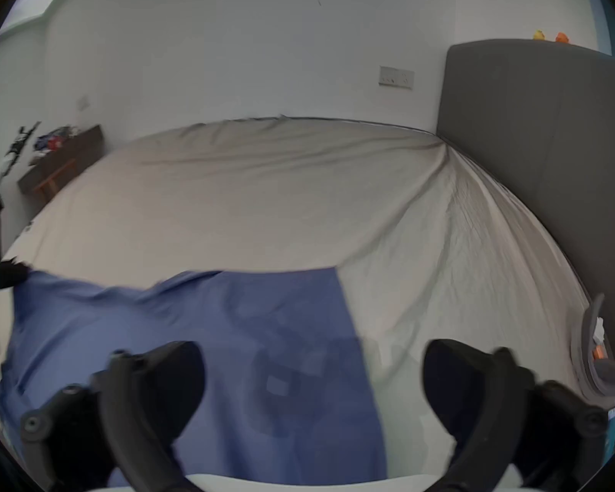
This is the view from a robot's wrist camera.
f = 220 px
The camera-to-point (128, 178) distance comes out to 55.6 centimeters.
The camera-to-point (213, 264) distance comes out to 28.7 centimeters.
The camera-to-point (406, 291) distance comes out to 24.8 centimeters.
